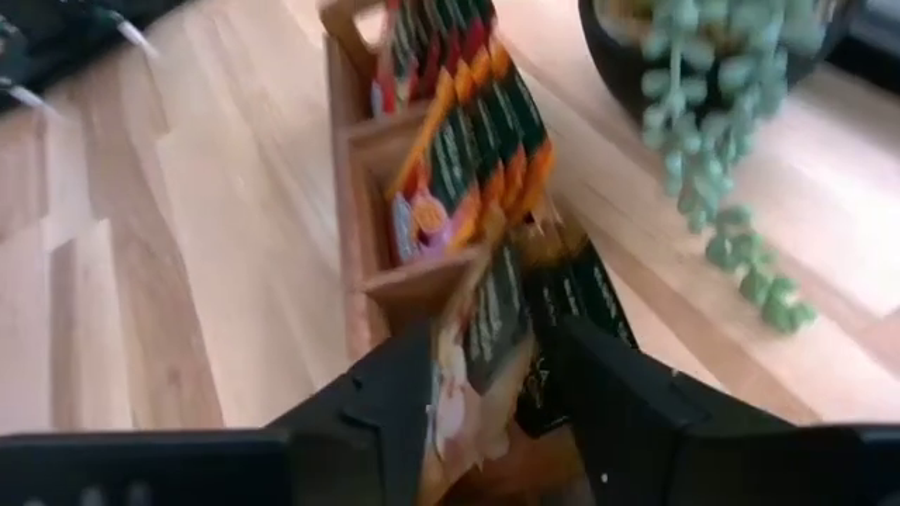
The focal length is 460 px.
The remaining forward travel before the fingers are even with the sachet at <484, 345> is 1.0 centimeters.
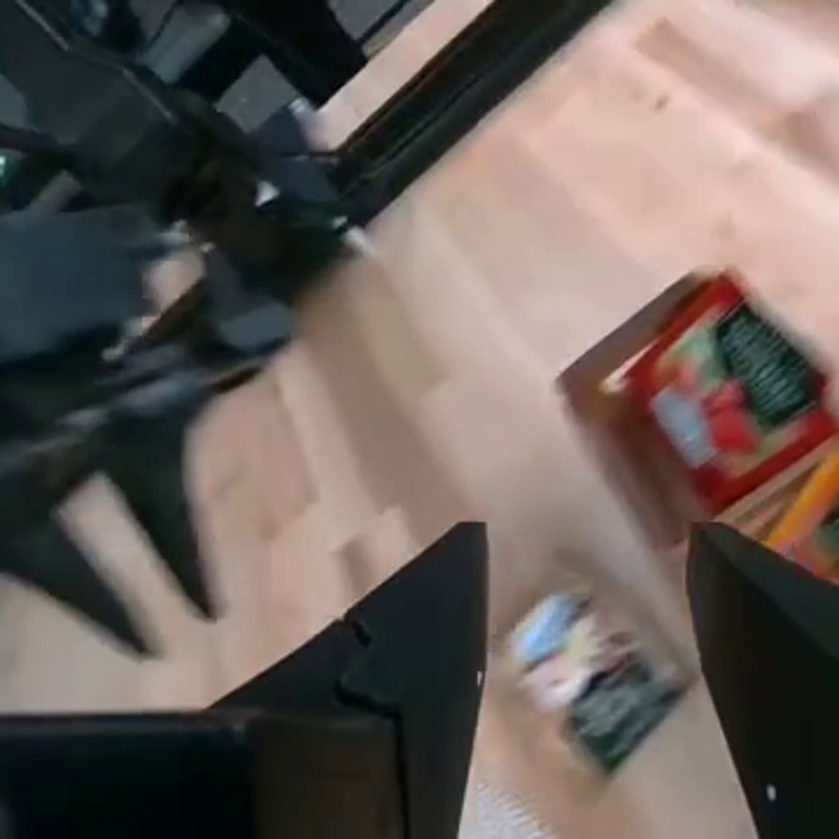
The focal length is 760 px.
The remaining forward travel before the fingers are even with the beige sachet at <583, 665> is 15.6 centimeters.
